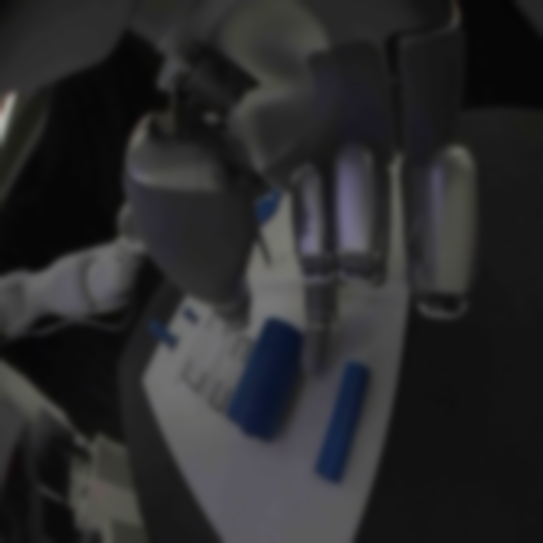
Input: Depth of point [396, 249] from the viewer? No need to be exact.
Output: 13 cm
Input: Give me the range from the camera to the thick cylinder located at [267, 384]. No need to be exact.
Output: 11 cm
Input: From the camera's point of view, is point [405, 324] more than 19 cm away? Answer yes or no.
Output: No
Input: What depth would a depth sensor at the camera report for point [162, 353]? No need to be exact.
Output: 29 cm
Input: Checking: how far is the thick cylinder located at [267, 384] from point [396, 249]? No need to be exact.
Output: 12 cm
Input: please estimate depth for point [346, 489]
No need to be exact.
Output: 7 cm
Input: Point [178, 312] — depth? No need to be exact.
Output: 35 cm
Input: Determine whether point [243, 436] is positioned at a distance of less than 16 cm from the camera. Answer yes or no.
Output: Yes
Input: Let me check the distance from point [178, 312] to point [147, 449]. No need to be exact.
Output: 20 cm
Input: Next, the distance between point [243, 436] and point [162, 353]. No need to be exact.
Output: 23 cm
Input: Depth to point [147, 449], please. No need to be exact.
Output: 19 cm
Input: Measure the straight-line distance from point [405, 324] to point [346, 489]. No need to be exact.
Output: 8 cm
